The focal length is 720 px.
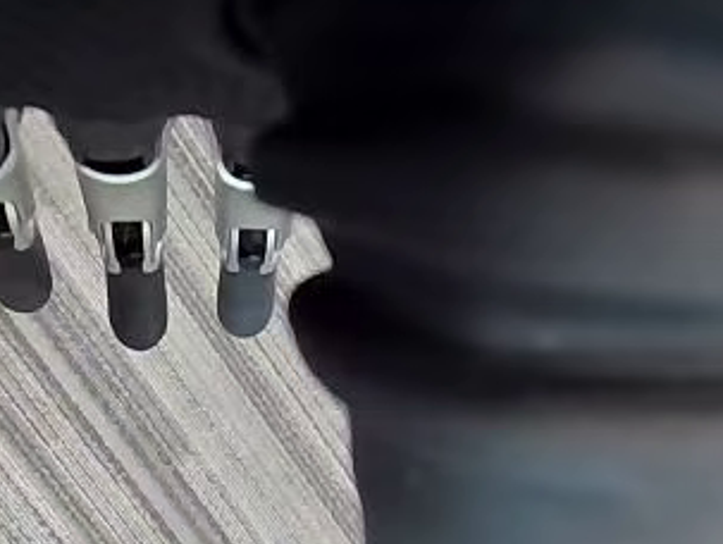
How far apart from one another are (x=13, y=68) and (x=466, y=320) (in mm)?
61

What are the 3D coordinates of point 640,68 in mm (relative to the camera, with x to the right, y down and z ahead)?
(18, -13, 57)

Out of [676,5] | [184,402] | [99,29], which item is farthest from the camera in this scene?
[184,402]

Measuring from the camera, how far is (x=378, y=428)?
0.232 ft

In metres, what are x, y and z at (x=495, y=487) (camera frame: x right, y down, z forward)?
(0.012, 0.020, 0.066)

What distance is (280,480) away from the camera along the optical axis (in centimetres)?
57.8

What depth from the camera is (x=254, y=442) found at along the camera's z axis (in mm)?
574

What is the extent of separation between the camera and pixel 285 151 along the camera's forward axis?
0.070 metres

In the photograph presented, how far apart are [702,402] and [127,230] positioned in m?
0.137

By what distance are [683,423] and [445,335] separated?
20 millimetres

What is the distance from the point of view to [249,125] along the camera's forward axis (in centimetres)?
9.5

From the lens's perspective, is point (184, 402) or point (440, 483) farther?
point (184, 402)

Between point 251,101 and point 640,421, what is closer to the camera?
point 640,421

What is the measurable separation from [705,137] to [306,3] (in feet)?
0.108

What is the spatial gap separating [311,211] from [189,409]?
512mm

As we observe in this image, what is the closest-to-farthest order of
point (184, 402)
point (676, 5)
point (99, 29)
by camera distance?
point (676, 5) → point (99, 29) → point (184, 402)

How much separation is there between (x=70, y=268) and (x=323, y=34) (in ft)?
1.673

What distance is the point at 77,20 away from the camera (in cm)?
8.2

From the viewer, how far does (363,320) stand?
71mm

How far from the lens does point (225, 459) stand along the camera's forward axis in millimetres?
559

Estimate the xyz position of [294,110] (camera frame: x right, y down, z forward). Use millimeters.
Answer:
(-7, -15, 73)

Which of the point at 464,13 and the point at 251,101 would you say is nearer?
the point at 464,13

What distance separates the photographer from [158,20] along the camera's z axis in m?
0.080
